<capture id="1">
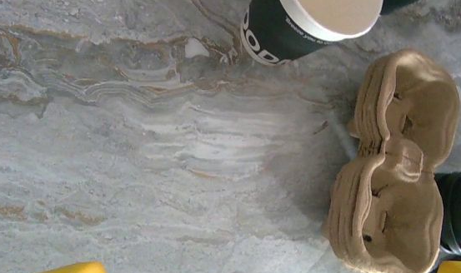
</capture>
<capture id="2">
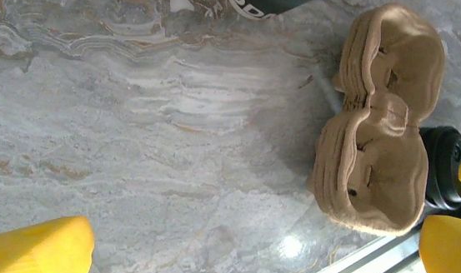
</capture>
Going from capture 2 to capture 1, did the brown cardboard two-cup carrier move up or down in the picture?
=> Down.
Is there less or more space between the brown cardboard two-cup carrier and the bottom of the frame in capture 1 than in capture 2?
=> Less.
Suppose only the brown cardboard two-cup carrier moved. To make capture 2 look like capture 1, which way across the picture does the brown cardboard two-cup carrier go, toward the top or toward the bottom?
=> Toward the bottom.
